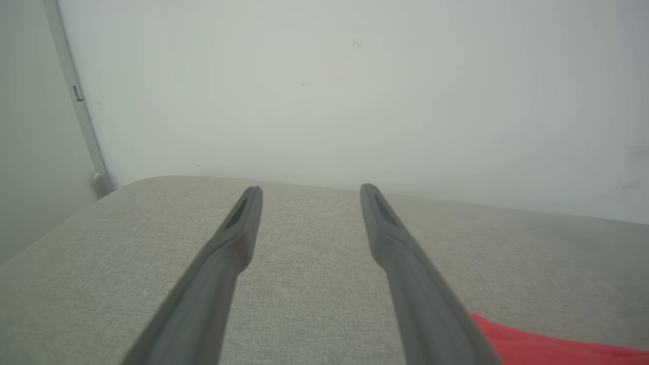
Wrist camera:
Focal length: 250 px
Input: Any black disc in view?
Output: no
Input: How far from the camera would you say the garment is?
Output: 20.0 centimeters from the camera.
